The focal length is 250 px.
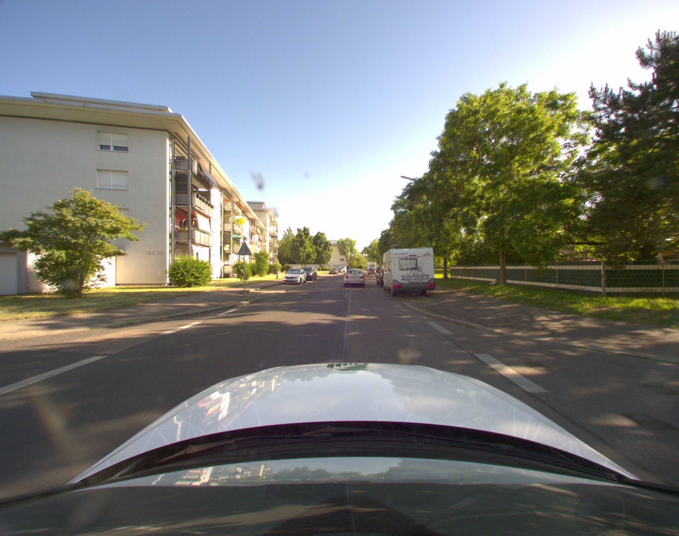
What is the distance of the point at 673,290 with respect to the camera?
11.4 metres

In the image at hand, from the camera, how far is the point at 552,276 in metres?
14.5

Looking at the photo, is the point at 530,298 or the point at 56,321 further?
the point at 530,298

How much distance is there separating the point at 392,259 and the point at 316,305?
5384mm

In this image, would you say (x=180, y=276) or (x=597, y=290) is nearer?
(x=597, y=290)

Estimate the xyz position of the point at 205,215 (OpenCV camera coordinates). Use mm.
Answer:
(-12671, -4612, 23138)

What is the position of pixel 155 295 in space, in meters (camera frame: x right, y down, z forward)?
(-8.67, 1.32, 11.68)

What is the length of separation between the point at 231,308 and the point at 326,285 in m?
12.2

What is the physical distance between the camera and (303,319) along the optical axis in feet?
24.1

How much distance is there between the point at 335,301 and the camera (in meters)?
11.4

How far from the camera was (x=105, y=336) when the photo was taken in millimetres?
5903

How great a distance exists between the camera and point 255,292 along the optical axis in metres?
16.1

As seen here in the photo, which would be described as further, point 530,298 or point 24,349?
point 530,298

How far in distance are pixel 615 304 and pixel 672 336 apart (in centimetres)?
355

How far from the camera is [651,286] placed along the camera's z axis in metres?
11.4

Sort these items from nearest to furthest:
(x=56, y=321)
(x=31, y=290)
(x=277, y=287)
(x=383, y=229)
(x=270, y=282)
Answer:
(x=56, y=321)
(x=31, y=290)
(x=277, y=287)
(x=270, y=282)
(x=383, y=229)

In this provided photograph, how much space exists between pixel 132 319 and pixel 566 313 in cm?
1327

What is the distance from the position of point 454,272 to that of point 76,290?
97.6ft

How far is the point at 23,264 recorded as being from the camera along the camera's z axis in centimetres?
1253

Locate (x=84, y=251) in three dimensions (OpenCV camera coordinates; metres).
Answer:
(-10.41, -0.59, 10.17)

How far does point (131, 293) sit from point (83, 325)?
6369 mm

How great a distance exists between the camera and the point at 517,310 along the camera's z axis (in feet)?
27.2

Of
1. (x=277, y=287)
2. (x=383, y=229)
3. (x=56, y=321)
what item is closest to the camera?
(x=56, y=321)
